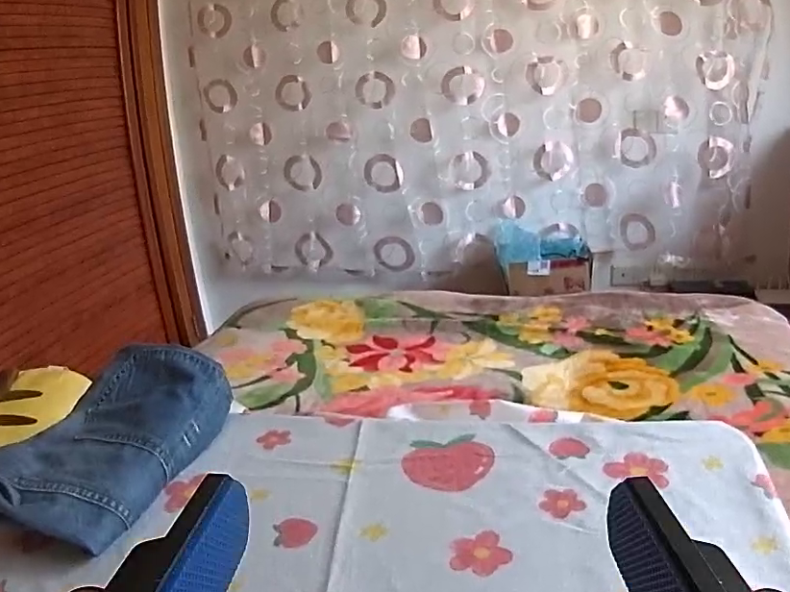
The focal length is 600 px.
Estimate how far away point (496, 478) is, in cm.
46.6
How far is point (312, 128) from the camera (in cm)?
212.2
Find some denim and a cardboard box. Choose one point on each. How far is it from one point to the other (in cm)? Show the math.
Denim: at (77, 483), depth ≈ 39.3 cm
Cardboard box: at (526, 276), depth ≈ 196.4 cm
Gap in the image plane ≈ 67.3 cm
Depth gap = 196.4 - 39.3 = 157.1 cm
Total distance = sqrt(gap in the image plane^2 + depth gap^2) = sqrt(67.3^2 + 157.1^2) = 170.9 cm
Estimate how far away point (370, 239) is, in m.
2.257
